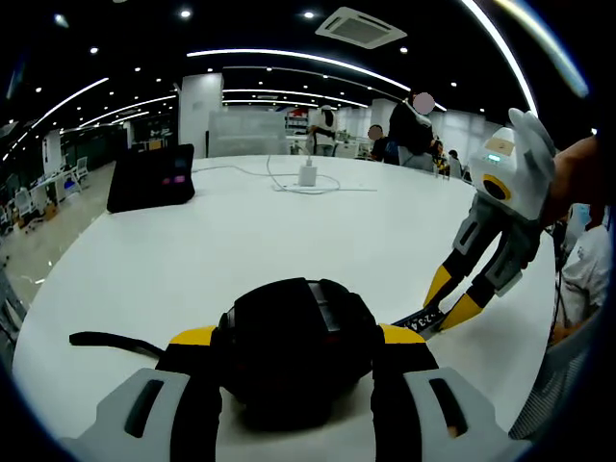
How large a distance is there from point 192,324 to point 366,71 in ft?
16.02

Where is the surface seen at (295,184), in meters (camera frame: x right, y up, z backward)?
(-0.023, 0.137, -0.541)

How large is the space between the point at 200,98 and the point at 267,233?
190.79 inches

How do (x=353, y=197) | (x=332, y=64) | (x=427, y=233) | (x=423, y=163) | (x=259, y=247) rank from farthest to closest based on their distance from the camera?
(x=332, y=64)
(x=423, y=163)
(x=353, y=197)
(x=427, y=233)
(x=259, y=247)

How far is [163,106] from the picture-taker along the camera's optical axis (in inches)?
134.19

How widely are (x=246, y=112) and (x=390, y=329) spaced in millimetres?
1241

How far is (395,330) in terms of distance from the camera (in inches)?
3.50

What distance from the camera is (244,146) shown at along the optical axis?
3.447ft

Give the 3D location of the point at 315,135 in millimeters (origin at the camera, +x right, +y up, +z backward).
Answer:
(159, 1350, -2529)

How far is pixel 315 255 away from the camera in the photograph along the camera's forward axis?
0.26 m

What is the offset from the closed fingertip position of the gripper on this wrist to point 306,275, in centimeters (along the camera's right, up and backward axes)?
(0.0, 1.3, -11.1)

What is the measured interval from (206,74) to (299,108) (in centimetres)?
282.1

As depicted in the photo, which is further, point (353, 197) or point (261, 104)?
point (261, 104)

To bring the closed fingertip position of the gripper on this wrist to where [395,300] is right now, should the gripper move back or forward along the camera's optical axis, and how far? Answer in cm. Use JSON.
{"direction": "forward", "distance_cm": 8.6}

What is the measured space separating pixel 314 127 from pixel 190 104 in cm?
313.0

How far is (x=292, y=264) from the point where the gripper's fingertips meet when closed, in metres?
0.13

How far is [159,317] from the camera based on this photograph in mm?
147

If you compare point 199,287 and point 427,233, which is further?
point 427,233

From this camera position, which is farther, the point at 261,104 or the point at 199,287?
the point at 261,104

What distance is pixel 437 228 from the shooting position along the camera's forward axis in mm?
380

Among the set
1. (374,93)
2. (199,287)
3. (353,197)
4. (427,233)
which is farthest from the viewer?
(374,93)

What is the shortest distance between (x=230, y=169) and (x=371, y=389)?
72.9cm

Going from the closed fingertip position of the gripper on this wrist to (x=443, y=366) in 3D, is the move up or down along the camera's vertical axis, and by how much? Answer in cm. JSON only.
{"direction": "down", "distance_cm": 6.2}

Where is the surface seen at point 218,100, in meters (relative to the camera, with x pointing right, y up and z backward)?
(-1.889, 3.007, -3.555)

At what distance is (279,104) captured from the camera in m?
5.00

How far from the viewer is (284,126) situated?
1.09m

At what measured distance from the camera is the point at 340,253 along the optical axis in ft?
0.89
